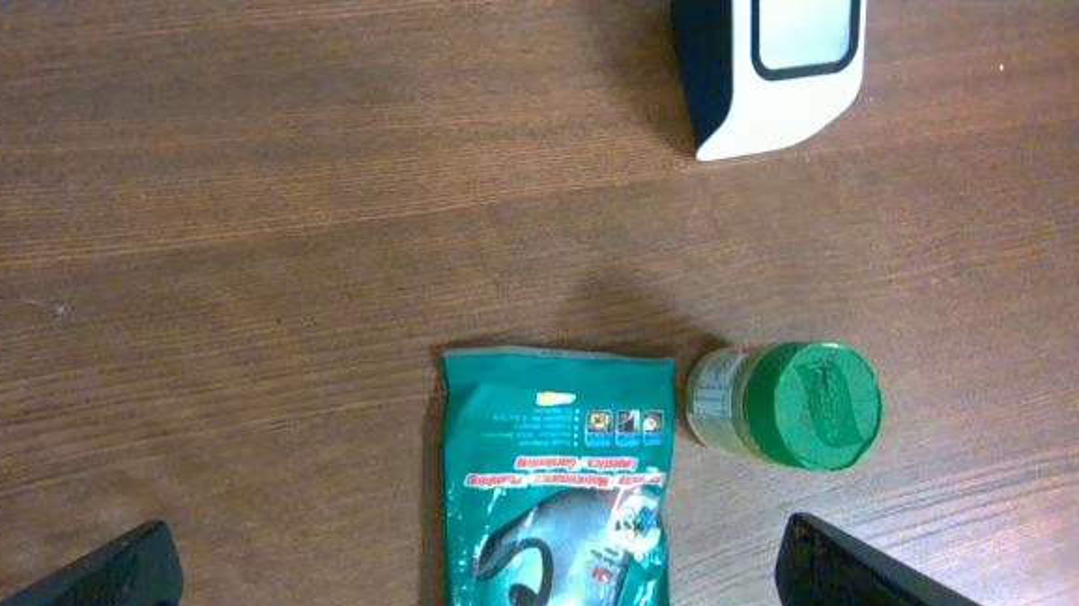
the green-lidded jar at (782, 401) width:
6.1 cm
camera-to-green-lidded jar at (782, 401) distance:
30.0 cm
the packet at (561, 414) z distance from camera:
34.0 cm
